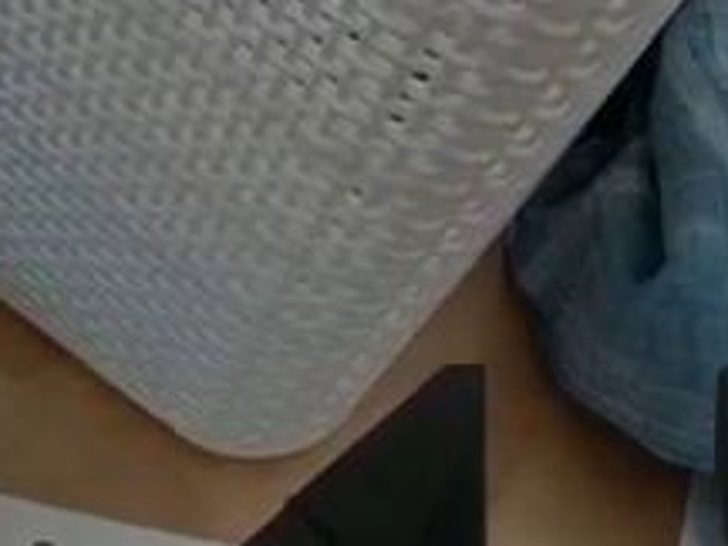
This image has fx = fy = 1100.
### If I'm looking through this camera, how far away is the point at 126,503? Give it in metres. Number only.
0.206

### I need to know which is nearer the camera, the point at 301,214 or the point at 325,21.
point at 325,21

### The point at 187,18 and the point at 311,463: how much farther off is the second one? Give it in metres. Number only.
0.089

